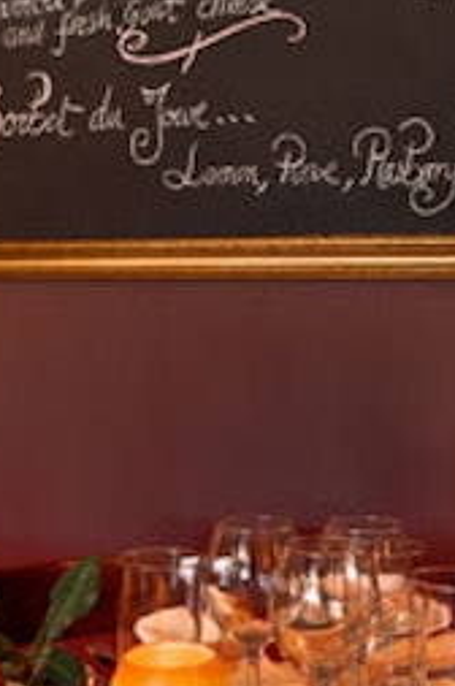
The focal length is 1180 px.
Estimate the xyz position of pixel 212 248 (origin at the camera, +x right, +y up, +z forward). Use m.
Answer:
(-0.03, 0.19, 2.31)

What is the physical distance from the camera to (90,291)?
2510mm

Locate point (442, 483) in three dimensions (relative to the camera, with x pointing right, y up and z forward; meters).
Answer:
(0.39, -0.25, 2.10)

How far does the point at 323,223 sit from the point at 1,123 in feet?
2.70

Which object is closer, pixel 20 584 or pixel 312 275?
pixel 20 584

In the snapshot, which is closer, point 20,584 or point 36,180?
point 20,584

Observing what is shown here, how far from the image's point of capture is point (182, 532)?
2388 mm

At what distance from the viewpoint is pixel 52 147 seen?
2525 millimetres

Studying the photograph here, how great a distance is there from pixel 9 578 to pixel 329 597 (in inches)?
27.6

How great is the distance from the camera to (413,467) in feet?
7.00

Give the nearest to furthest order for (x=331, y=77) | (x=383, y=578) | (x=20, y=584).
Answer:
1. (x=383, y=578)
2. (x=20, y=584)
3. (x=331, y=77)

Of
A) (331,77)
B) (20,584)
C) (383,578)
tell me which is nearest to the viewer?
(383,578)

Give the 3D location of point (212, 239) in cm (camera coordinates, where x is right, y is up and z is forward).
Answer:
(-3, 20, 231)

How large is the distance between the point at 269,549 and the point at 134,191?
1.38m

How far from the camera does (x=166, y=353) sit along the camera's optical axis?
2415 millimetres

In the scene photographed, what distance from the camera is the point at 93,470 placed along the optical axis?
2.51m

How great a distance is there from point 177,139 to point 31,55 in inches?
16.8

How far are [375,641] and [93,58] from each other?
167 centimetres

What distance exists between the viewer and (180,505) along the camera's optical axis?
7.87 ft

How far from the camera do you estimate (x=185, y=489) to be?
2.39 meters

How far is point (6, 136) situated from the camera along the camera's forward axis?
2.59 m

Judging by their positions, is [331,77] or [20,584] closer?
[20,584]

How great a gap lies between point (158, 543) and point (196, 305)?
0.49 m
